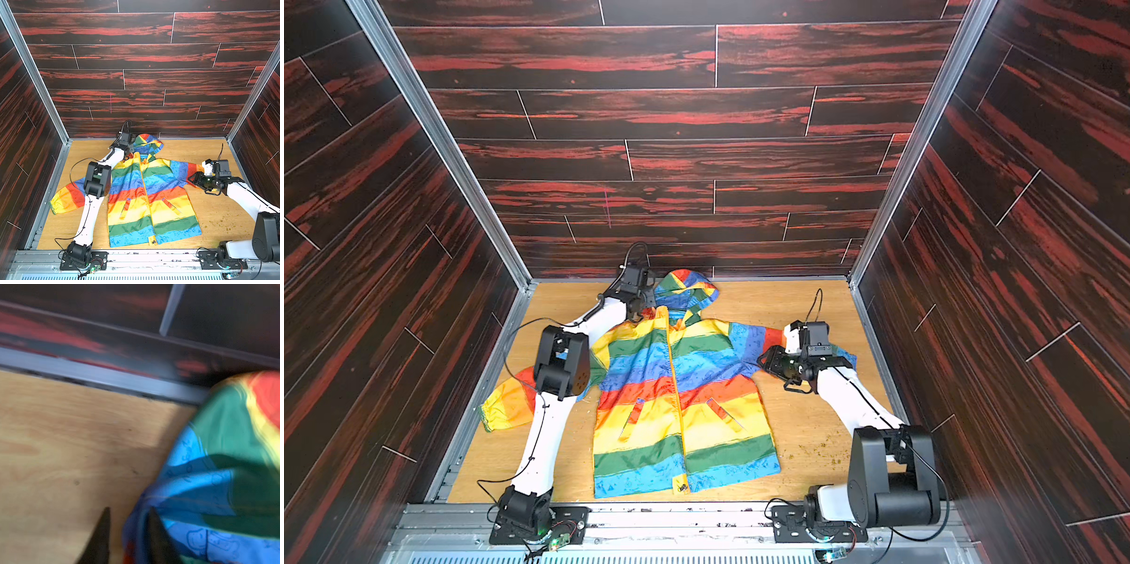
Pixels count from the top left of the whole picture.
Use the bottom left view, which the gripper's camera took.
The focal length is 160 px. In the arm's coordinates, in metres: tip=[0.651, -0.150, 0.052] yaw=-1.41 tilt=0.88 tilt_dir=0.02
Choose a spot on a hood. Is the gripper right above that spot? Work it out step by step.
Hood: pixel (248, 454)
Going straight down, the gripper lands at: (116, 508)
Offset right in the picture ~ 0.119 m
Offset up in the picture ~ 0.040 m
Picture right, in the arm's axes = (cos(yaw), sin(yaw)) = (cos(-1.41), sin(-1.41)) = (0.160, -0.987)
Picture up, in the arm's axes = (-sin(yaw), cos(yaw)) = (0.987, 0.160)
Move = offset right * picture right + offset up * picture up = 0.119 * (0.160, -0.987) + 0.040 * (0.987, 0.160) = (0.059, -0.111) m
Goal = tip + move = (0.651, -0.150) + (0.059, -0.111) = (0.710, -0.261) m
Length of the move = sqrt(0.059**2 + (-0.111)**2) = 0.126 m
Lined up (within 0.02 m)? 0.126 >= 0.02, so no
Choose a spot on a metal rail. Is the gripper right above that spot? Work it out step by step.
Metal rail: pixel (67, 368)
Going straight down, the gripper lands at: (116, 508)
Offset right in the picture ~ -0.054 m
Offset up in the picture ~ 0.123 m
Picture right, in the arm's axes = (cos(yaw), sin(yaw)) = (cos(-1.41), sin(-1.41)) = (0.160, -0.987)
Picture up, in the arm's axes = (-sin(yaw), cos(yaw)) = (0.987, 0.160)
Move = offset right * picture right + offset up * picture up = -0.054 * (0.160, -0.987) + 0.123 * (0.987, 0.160) = (0.113, 0.073) m
Goal = tip + move = (0.651, -0.150) + (0.113, 0.073) = (0.764, -0.077) m
Length of the move = sqrt(0.113**2 + 0.073**2) = 0.135 m
Lined up (within 0.02 m)? 0.135 >= 0.02, so no
